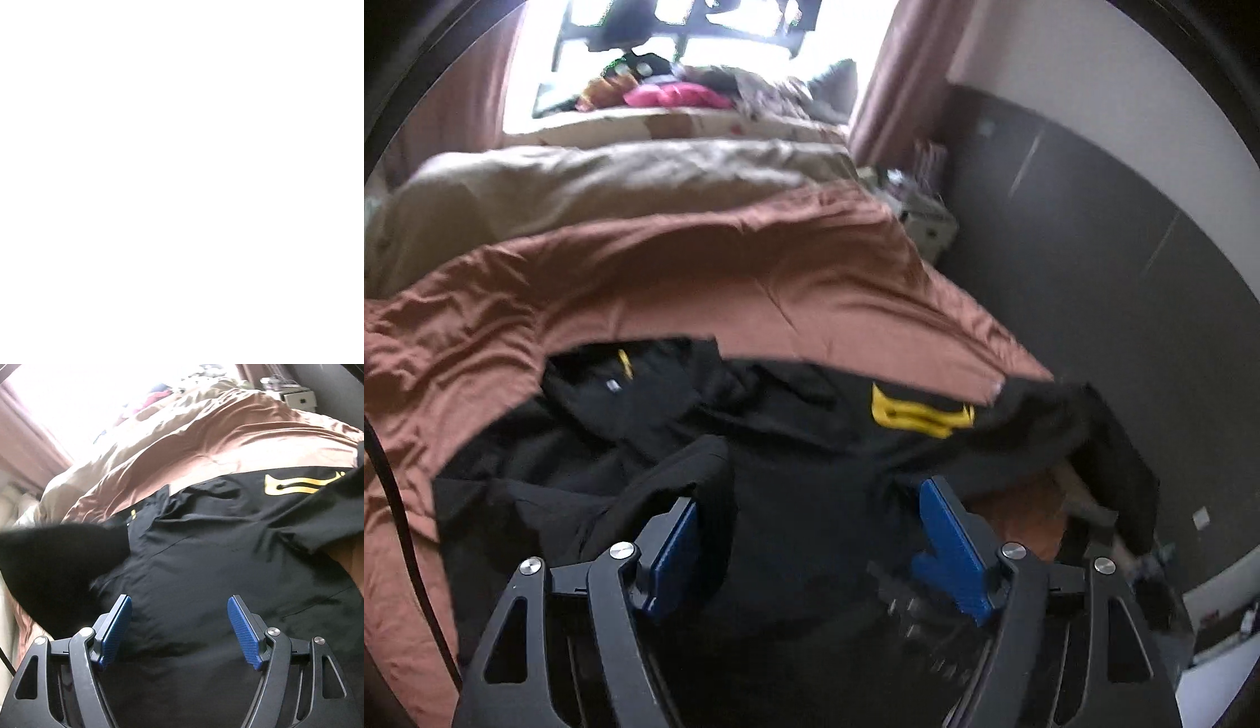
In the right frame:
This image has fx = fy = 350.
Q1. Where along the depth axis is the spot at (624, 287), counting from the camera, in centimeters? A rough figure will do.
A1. 47 cm.

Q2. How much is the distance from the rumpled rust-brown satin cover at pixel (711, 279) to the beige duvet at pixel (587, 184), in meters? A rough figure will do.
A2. 0.41 m.

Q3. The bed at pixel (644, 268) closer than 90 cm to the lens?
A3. Yes.

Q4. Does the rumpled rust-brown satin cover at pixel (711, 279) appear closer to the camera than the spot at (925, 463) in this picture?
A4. No.

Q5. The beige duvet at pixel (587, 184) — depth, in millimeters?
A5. 529 mm.

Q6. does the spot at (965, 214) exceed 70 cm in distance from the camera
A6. Yes.

